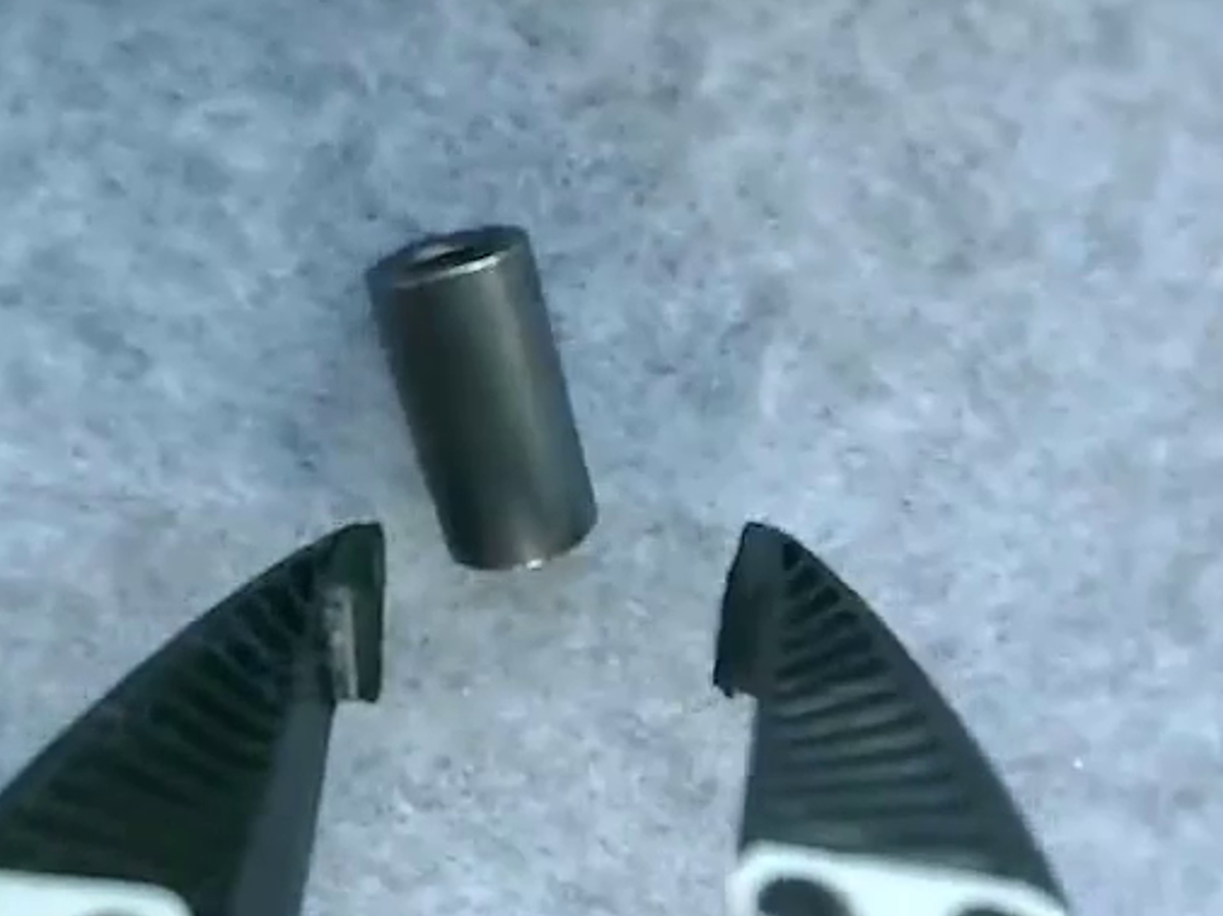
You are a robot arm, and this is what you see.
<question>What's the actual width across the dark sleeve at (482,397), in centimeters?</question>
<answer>1.8 cm</answer>
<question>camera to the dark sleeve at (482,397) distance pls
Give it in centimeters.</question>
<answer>11.7 cm</answer>
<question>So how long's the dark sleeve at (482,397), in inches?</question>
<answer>1.5 in</answer>
